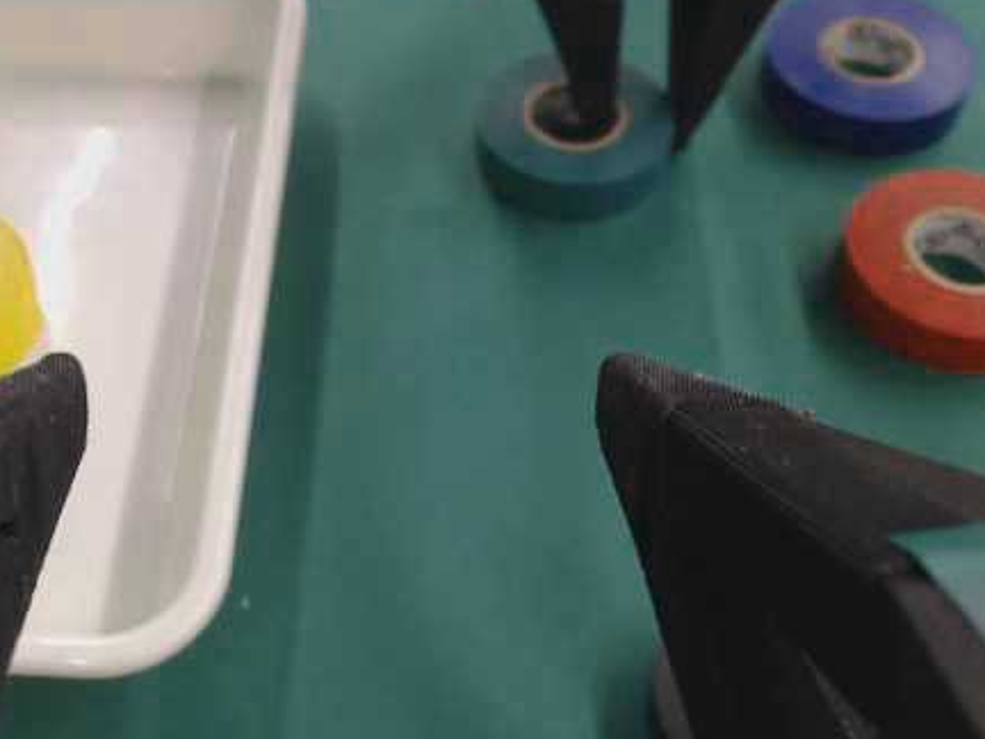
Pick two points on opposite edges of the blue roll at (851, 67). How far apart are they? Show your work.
Actual size: about 7.3 cm
Edge pixels: (768, 51), (969, 91)
Size in the image = sqrt((969 - 768)^2 + (91 - 51)^2) = 205 px
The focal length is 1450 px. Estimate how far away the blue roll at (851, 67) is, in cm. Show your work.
Depth = focal length * actual size / size in the image = 1450 * 7.3 / 205 = 51.6 cm
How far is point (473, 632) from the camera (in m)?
0.417
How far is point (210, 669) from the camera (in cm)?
41.3
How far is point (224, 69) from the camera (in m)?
0.572
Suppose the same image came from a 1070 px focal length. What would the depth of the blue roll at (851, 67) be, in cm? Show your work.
Depth = focal length * actual size / size in the image = 1070 * 7.3 / 205 = 38.1 cm
